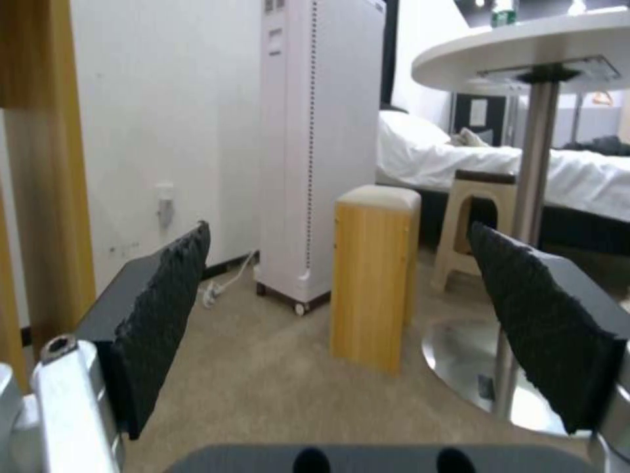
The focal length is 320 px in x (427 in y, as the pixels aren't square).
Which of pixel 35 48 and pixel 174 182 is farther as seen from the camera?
pixel 174 182

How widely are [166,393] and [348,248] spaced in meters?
0.614

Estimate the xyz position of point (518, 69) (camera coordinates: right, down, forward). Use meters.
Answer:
(0.530, -0.325, 0.831)

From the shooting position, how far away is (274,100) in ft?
4.078

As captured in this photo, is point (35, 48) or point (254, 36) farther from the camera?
point (254, 36)

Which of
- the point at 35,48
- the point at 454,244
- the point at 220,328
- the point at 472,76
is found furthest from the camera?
the point at 454,244

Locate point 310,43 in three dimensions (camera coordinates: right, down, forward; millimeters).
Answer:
(-18, -498, 1101)

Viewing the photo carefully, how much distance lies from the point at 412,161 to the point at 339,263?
126.3 centimetres

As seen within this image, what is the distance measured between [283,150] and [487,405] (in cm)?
92.5

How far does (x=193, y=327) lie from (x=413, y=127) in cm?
167.9

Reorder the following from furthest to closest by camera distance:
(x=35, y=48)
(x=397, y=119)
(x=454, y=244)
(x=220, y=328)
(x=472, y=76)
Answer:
(x=397, y=119) > (x=454, y=244) > (x=220, y=328) > (x=472, y=76) > (x=35, y=48)

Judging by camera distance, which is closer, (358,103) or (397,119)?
(358,103)

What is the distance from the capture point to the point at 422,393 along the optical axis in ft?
3.047

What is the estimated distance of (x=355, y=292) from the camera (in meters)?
1.020

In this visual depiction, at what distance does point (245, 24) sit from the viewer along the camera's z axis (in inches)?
62.12

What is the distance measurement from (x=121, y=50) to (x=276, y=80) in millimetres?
569

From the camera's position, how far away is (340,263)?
103.0 cm

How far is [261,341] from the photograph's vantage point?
113.6 cm

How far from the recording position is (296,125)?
3.891 feet

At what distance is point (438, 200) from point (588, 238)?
0.780m

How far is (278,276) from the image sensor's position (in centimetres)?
136.0

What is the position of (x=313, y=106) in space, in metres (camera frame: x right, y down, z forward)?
(-0.009, -0.347, 1.148)

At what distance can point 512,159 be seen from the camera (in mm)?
1735
